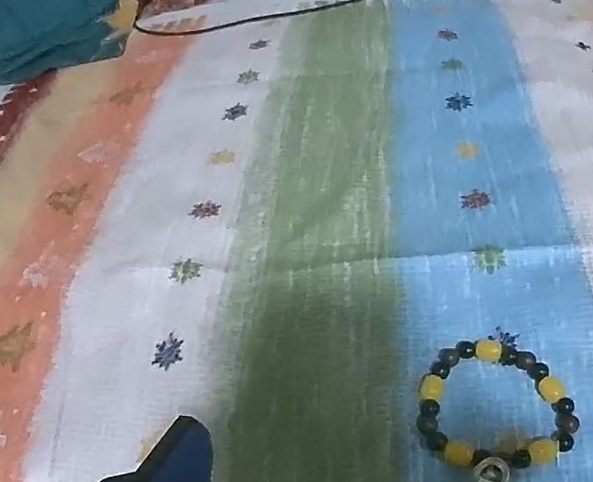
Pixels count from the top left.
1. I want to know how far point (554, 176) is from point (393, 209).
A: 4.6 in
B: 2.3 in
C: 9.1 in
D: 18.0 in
A
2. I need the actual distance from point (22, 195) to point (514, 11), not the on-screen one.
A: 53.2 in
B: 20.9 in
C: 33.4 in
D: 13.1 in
B
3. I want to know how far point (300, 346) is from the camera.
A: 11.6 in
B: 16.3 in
A
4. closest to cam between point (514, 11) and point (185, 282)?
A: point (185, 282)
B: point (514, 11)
A
